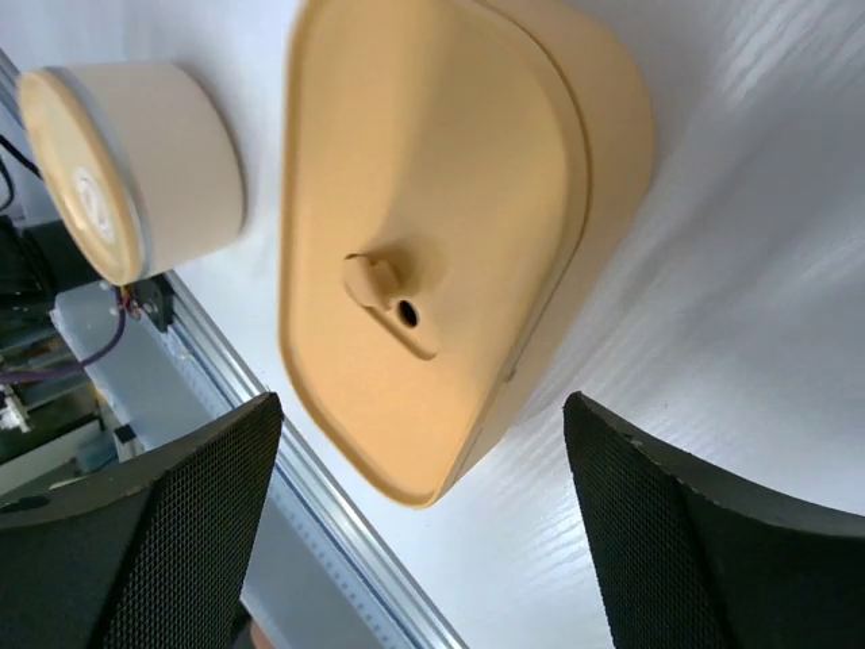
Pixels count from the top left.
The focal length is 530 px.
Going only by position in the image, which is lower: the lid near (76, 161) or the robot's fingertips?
The robot's fingertips
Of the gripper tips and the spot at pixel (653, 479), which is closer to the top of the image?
The gripper tips
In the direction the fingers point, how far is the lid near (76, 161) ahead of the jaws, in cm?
Approx. 16.4 centimetres
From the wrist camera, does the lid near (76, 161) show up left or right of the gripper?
Left
